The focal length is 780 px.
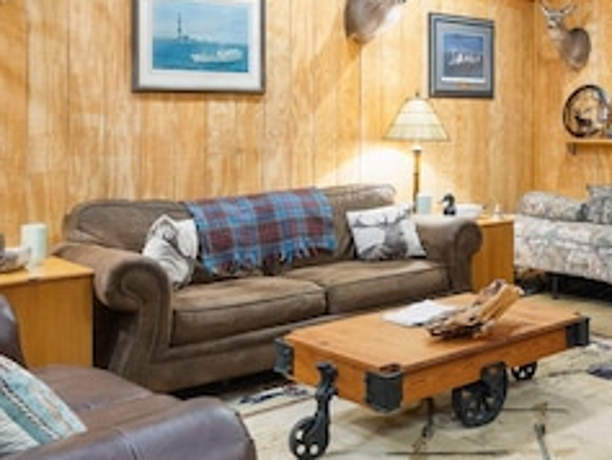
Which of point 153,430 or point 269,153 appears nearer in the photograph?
point 153,430

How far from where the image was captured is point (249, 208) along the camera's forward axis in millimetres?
4472

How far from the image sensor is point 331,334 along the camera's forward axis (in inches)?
128

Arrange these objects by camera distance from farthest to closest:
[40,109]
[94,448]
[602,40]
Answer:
1. [602,40]
2. [40,109]
3. [94,448]

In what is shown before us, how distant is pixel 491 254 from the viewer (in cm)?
502

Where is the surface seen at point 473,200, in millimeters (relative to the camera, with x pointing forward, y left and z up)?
(6200, -1361, 235)

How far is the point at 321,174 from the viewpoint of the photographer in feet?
17.2

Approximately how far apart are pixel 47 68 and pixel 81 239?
2.95 feet

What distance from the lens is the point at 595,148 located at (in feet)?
19.8

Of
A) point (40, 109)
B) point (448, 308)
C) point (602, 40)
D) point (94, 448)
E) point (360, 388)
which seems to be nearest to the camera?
point (94, 448)

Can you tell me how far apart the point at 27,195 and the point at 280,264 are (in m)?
1.31

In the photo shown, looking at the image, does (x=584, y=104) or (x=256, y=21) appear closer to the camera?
(x=256, y=21)

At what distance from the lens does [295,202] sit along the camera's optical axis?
15.2ft

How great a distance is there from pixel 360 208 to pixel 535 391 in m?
1.76

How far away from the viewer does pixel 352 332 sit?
3281 mm

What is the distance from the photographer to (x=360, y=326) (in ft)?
11.0

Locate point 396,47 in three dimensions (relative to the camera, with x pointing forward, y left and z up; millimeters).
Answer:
(5515, -654, 1310)

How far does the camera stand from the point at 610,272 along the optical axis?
5.07 metres

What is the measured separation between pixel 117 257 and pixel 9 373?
1.69 metres

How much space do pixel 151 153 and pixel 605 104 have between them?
3.52 meters

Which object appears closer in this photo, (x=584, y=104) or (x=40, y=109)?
(x=40, y=109)

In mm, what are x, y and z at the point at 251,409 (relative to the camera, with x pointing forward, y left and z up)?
(3681, 205, -771)

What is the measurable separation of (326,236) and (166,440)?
3.00 m
